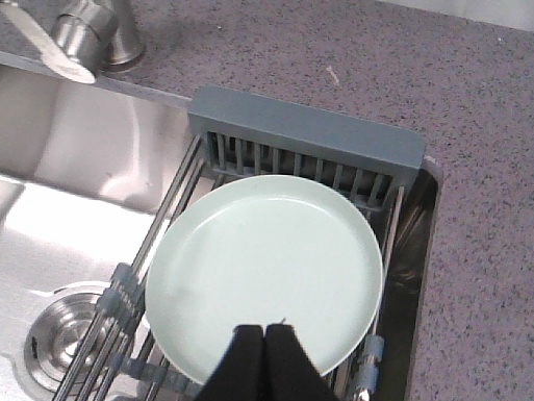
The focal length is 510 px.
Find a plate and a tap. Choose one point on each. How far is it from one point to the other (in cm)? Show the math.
Plate: pixel (270, 249), depth: about 39.7 cm
Tap: pixel (94, 35), depth: about 39.3 cm
Offset across the image: about 21.3 cm
Depth offset = 39.7 - 39.3 = 0.4 cm
Straight-line distance = sqrt(offset across the image^2 + depth offset^2) = sqrt(21.3^2 + 0.4^2) = 21.3 cm
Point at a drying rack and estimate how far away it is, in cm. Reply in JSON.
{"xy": [249, 134], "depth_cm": 41.3}
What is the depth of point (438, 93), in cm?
44.0
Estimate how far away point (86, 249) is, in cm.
57.2
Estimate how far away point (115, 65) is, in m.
0.44
